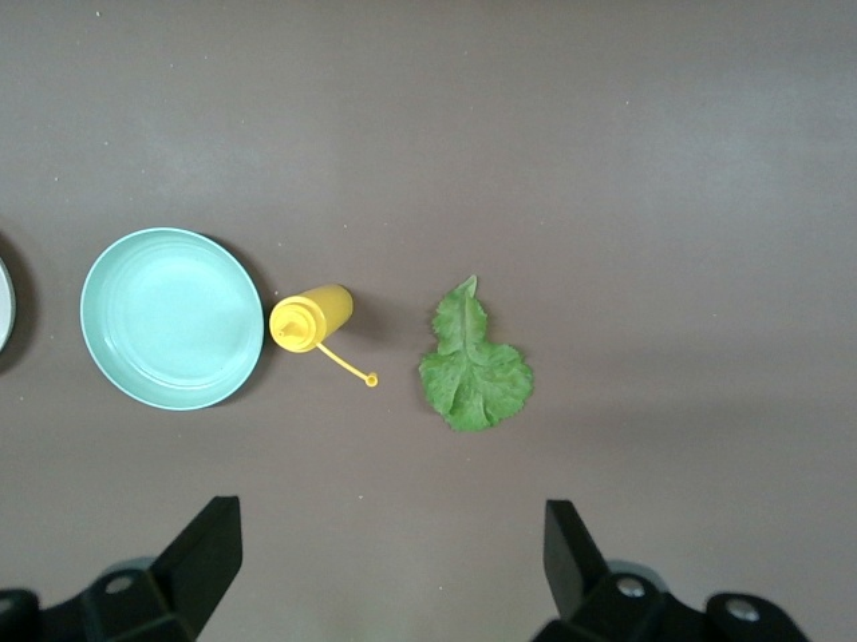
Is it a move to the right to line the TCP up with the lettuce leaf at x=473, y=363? Yes.
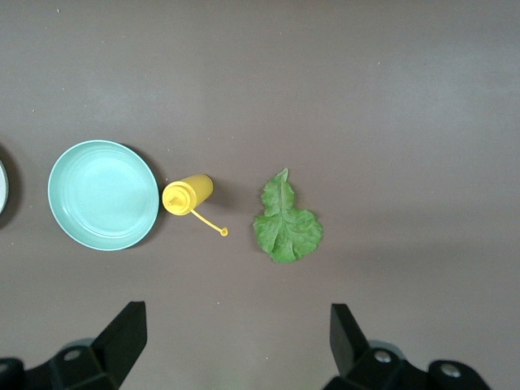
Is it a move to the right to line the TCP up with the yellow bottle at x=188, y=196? No.
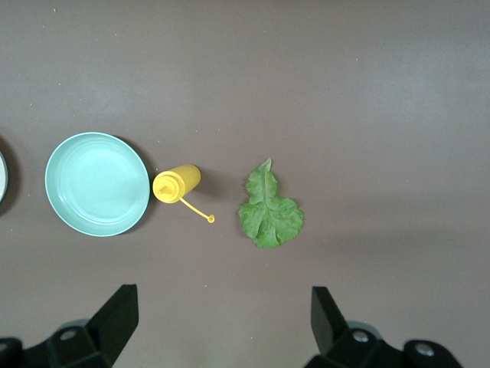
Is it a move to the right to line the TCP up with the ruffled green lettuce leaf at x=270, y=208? Yes.
